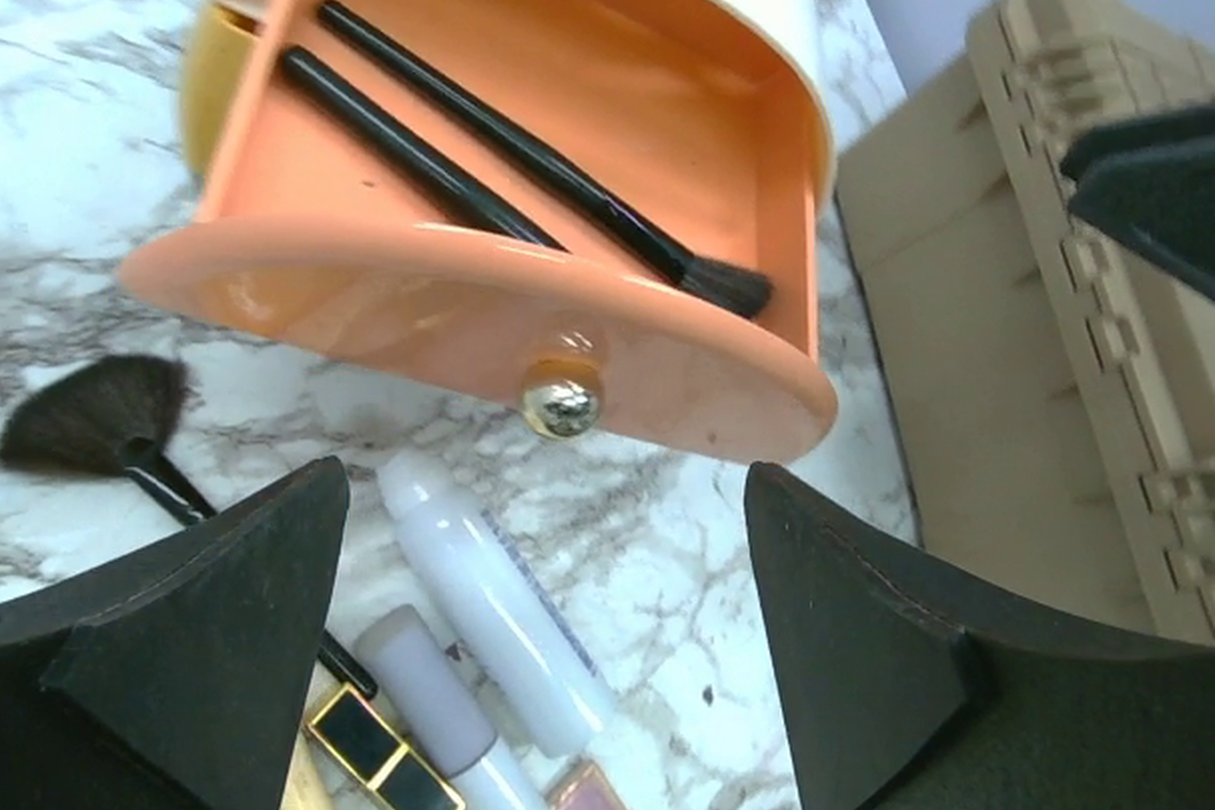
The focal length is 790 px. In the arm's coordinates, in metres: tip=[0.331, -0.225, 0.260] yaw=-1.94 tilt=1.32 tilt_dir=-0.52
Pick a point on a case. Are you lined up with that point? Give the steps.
Case: at (646, 39)
Where the gripper would land if lowered vertically: (288, 618)
Error right in the image ≈ 0.070 m
Error up in the image ≈ 0.201 m
Image right, in the arm's axes = (cos(yaw), sin(yaw)) = (cos(-1.94), sin(-1.94)) = (-0.361, -0.933)
Image up, in the arm's axes = (-sin(yaw), cos(yaw)) = (0.933, -0.361)
Move = error right · image right + error up · image up = 0.070 · (-0.361, -0.933) + 0.201 · (0.933, -0.361) = (0.162, -0.138) m
Target = tip + move = (0.331, -0.225) + (0.162, -0.138) = (0.493, -0.363) m
Distance to move = √(0.162² + (-0.138)²) = 0.213 m
Lined up (within 0.02 m)? 0.213 ≥ 0.02, so no
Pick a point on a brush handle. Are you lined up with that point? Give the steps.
Brush handle: at (456, 189)
Where the gripper would land if lowered vertically: (288, 618)
Error right in the image ≈ -0.002 m
Error up in the image ≈ 0.103 m
Image right, in the arm's axes = (cos(yaw), sin(yaw)) = (cos(-1.94), sin(-1.94)) = (-0.361, -0.933)
Image up, in the arm's axes = (-sin(yaw), cos(yaw)) = (0.933, -0.361)
Move = error right · image right + error up · image up = -0.002 · (-0.361, -0.933) + 0.103 · (0.933, -0.361) = (0.097, -0.035) m
Target = tip + move = (0.331, -0.225) + (0.097, -0.035) = (0.428, -0.260) m
Distance to move = √(0.097² + (-0.035)²) = 0.103 m
Lined up (within 0.02 m)? 0.103 ≥ 0.02, so no
